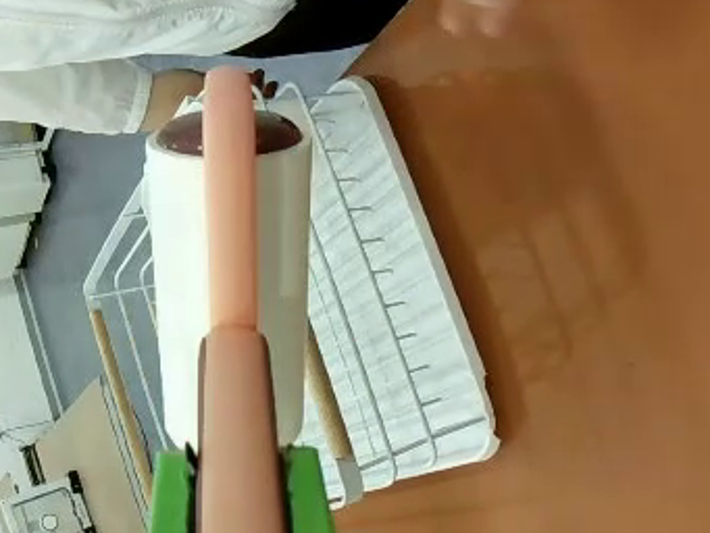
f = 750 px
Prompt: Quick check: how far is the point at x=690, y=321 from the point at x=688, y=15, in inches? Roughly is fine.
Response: About 7 inches apart.

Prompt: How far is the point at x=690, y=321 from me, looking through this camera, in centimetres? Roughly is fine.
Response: 40 centimetres.

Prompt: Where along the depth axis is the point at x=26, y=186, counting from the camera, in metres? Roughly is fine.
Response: It's roughly 4.45 metres from the lens.

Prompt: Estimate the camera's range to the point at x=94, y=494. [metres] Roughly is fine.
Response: About 2.02 metres.

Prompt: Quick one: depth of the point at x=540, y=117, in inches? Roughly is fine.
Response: Approximately 18 inches.

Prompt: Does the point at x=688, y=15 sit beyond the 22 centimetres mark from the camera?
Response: Yes.

